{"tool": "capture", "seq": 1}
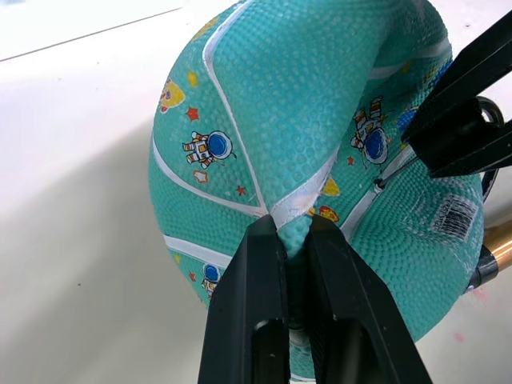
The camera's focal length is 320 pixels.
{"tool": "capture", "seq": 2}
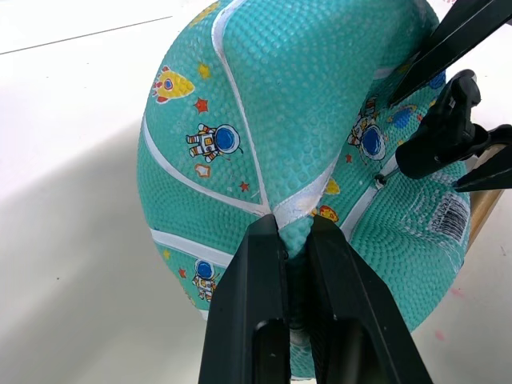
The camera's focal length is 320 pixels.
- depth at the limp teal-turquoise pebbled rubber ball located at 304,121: 8.0 cm
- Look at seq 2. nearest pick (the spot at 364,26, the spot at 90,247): the spot at 364,26
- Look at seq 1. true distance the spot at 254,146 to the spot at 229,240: 4.4 cm
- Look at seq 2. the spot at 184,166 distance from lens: 11.1 cm
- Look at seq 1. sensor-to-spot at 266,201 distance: 8.2 cm
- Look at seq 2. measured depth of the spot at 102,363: 16.8 cm
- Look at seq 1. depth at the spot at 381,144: 14.1 cm
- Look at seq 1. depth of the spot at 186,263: 13.5 cm
